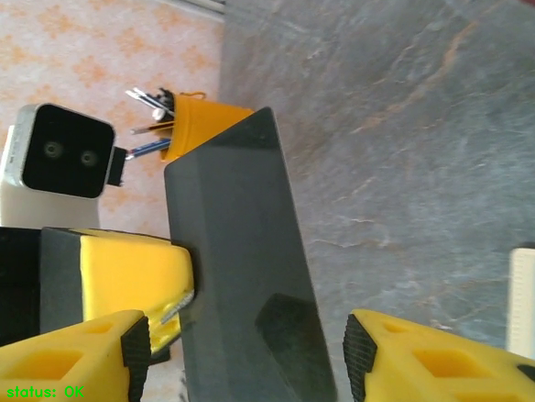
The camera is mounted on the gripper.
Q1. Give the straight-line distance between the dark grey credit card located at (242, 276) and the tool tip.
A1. Roughly 1.9 centimetres

